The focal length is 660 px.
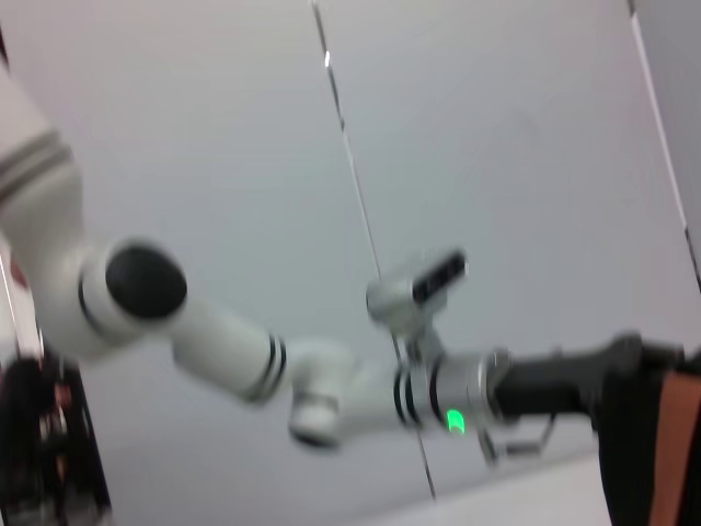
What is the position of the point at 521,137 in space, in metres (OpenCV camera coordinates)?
(0.204, -0.158, 0.828)

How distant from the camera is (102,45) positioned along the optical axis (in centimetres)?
79.5

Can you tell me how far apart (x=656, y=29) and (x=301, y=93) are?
0.44 meters

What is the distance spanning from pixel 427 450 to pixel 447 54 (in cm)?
49.2

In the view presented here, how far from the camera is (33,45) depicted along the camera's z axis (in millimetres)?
789

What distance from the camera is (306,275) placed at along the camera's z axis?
0.81 metres

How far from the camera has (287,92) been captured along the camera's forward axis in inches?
31.86

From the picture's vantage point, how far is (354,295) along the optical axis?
819mm

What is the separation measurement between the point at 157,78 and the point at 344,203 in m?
0.27

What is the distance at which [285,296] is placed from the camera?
81.4 centimetres

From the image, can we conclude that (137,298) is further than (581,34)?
No

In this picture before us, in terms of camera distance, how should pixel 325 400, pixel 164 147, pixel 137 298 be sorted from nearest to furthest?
pixel 137 298 < pixel 325 400 < pixel 164 147

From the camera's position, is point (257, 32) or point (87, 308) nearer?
point (87, 308)

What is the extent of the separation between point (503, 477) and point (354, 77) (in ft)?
1.75

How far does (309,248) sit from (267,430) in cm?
23.1

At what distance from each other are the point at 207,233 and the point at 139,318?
0.36 meters

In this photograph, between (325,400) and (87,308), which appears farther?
(325,400)

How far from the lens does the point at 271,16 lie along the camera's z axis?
80.7cm

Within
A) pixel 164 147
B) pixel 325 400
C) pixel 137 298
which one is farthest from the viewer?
pixel 164 147

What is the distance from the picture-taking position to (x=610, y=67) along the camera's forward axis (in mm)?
833

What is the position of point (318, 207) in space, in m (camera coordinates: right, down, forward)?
(-0.049, -0.070, 0.814)

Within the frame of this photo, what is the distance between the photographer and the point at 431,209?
0.82m

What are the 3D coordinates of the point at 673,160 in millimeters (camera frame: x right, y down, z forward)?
(391, -130, 832)
